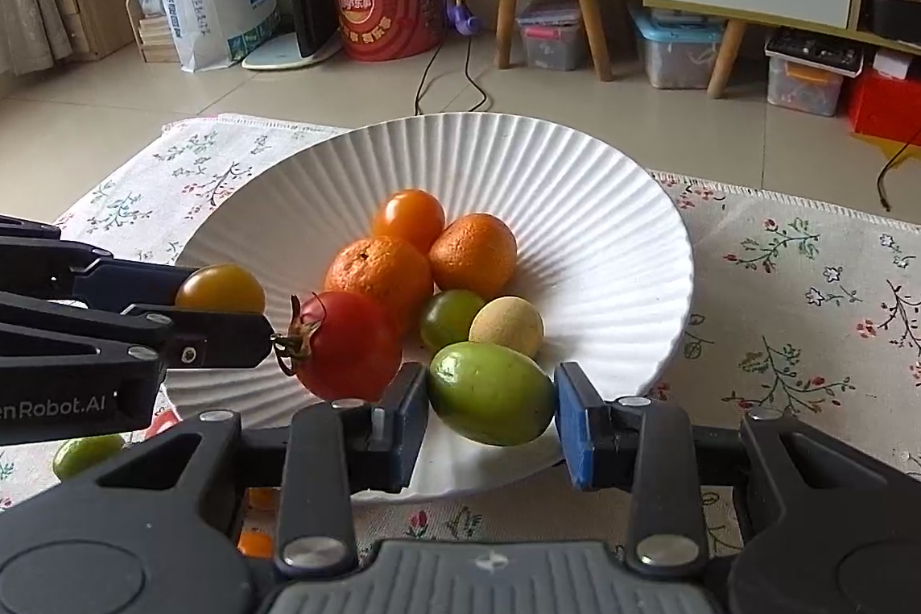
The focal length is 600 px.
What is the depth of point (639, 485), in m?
0.070
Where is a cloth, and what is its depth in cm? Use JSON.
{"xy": [898, 317], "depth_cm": 22.8}
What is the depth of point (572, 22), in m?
1.124
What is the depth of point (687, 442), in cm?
8.0
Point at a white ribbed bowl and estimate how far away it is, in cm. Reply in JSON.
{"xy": [576, 180], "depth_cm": 26.7}
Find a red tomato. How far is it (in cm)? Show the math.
Position in the image: (344, 344)
Edge pixels: (274, 344), (402, 347)
Size in the image = sqrt((402 - 274)^2 + (347 - 344)^2) = 128 px
Real size ≈ 4.3 cm
Distance = focal length * real size / size in the image = 600 * 4.3 / 128 = 20.2 cm
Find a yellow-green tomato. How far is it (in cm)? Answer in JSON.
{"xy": [220, 288], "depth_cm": 18.3}
